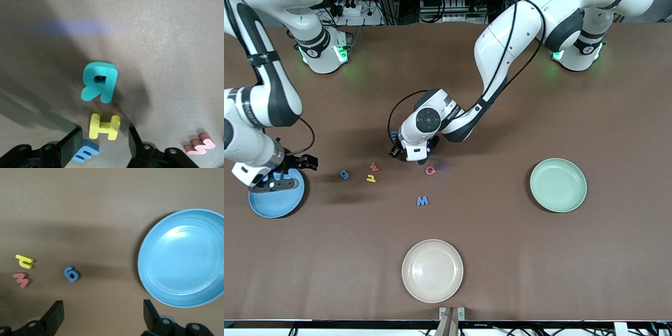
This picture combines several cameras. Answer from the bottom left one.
Distance and direction, both horizontal and vertical, from the gripper's aim to the blue plate at (182, 259) in inches? Round it. Write numbers in words.

Six inches right; one inch up.

If the hand keeps moving straight where it points, how far until the fingertips are level with the blue plate at (182, 259) in inches? Round it. Write numbers in words.

Five inches.

